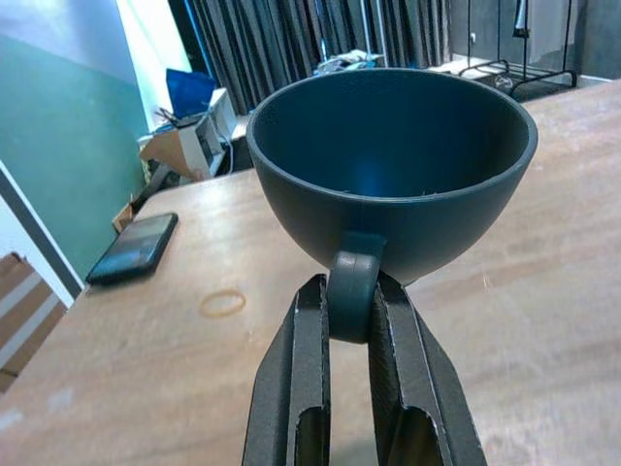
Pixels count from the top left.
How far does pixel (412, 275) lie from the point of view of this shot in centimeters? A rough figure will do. Approximately 12 cm.
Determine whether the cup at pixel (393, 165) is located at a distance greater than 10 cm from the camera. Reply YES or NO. YES.
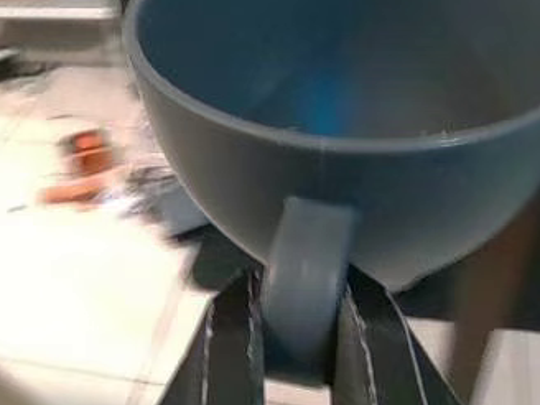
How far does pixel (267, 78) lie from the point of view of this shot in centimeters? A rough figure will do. Approximately 17 cm.
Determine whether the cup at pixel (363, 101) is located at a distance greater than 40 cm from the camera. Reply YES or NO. NO.
